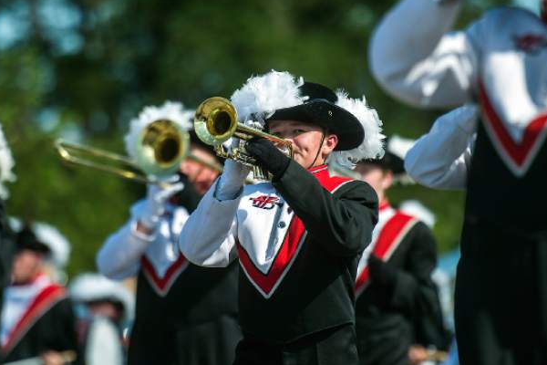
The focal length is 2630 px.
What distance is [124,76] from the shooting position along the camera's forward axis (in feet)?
178

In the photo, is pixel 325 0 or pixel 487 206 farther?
pixel 325 0

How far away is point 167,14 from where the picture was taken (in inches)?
2155

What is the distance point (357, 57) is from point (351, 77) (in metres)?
1.34

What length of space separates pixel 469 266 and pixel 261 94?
13.8 ft

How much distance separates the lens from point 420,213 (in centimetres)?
2183

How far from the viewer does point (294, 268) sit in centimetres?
1157

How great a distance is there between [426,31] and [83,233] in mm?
30570

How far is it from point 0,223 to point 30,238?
9481mm

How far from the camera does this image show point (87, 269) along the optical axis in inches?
1560

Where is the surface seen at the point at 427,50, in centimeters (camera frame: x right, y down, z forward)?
(46, -39, 783)

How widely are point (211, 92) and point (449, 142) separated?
4201 cm

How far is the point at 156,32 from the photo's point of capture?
55.1 meters

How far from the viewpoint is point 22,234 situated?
76.8 ft

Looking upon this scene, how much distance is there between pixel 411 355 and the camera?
2242 centimetres

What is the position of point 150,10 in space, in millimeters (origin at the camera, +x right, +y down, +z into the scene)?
(-2527, -3541, 54234)

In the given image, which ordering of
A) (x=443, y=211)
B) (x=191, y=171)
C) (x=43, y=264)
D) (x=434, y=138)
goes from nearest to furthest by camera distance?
(x=434, y=138) < (x=191, y=171) < (x=43, y=264) < (x=443, y=211)

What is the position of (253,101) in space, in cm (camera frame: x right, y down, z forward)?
(-9, -38, 1228)

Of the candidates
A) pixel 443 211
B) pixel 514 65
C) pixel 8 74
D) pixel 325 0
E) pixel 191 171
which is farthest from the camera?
pixel 325 0

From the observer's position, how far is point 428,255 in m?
18.1

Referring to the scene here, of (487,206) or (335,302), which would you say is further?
(335,302)

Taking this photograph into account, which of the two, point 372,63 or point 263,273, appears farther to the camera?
point 263,273

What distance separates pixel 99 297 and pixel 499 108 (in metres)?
25.7
